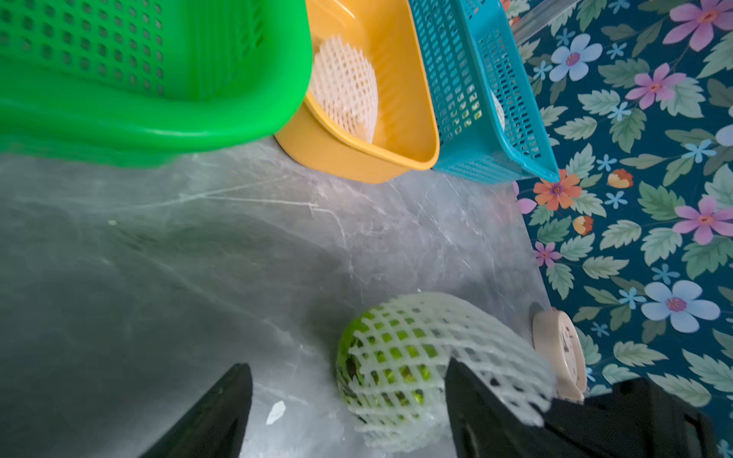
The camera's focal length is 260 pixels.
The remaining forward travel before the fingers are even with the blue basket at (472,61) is 27.2 centimeters.
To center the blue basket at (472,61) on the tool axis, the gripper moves 13.2 centimeters right and 11.7 centimeters up.
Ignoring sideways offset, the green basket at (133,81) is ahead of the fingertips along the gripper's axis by 11.3 centimeters.
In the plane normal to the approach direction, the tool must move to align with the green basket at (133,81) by 13.3 centimeters left and 9.4 centimeters up.
